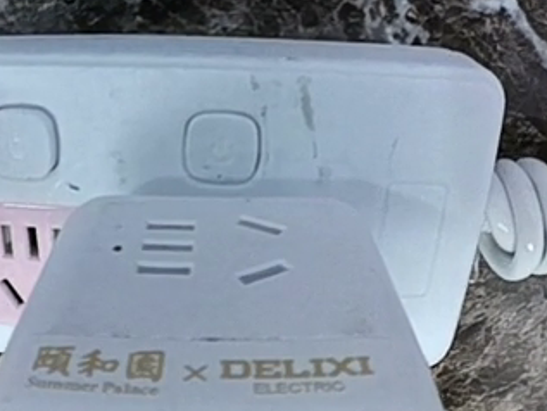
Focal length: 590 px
What distance separates pixel (x=427, y=313) from the camera in cm? Answer: 14.0 cm
Report the depth value at pixel (x=428, y=216). [cm] Answer: 12.8 cm
Answer this for the image: pixel (x=492, y=287) closer to the camera than pixel (x=321, y=346)? Answer: no
